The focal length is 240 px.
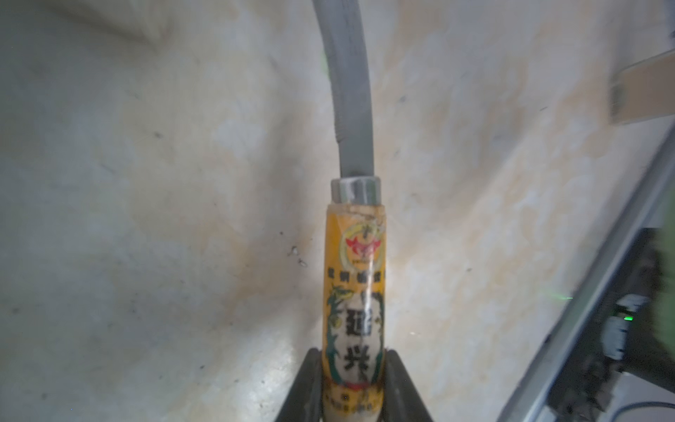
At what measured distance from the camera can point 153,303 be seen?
0.304 ft

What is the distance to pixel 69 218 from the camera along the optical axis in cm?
8.1

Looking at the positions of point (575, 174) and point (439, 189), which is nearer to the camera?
point (439, 189)

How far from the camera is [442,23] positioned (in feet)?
0.43

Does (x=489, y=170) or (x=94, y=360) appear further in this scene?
(x=489, y=170)

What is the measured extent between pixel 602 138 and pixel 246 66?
28.4 cm

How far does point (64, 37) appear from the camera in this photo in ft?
0.25

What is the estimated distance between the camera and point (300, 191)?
0.363ft

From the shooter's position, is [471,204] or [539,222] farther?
[539,222]

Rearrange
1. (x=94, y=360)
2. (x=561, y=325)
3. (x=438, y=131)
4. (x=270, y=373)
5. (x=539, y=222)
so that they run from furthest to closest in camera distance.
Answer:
1. (x=561, y=325)
2. (x=539, y=222)
3. (x=438, y=131)
4. (x=270, y=373)
5. (x=94, y=360)

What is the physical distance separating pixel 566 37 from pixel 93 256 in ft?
0.99

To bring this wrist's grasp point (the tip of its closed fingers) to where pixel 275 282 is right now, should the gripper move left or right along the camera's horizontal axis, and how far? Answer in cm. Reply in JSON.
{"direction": "left", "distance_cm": 3.3}

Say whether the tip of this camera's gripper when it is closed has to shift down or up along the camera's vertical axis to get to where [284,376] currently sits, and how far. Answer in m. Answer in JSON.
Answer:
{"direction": "down", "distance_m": 0.020}

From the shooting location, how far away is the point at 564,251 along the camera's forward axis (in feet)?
0.65

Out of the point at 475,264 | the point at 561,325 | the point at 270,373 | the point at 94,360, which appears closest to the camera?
the point at 94,360

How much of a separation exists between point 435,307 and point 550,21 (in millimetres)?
203

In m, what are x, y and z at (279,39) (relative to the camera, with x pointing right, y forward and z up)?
(-0.028, 0.101, 0.074)

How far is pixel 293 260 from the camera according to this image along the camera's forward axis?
11.2cm

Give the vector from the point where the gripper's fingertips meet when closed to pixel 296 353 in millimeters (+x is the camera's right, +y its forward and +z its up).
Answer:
(-25, 22, -10)

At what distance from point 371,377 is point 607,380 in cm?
28.7

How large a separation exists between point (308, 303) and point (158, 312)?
0.06 meters

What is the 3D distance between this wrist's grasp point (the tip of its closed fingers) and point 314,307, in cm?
3.0

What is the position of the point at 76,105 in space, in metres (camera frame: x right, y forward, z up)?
(-0.091, 0.080, 0.037)

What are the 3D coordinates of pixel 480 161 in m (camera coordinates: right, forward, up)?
(0.087, 0.152, 0.037)

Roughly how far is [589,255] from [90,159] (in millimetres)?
342

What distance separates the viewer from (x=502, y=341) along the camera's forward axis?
0.18m

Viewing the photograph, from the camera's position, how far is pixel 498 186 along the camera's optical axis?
0.528ft
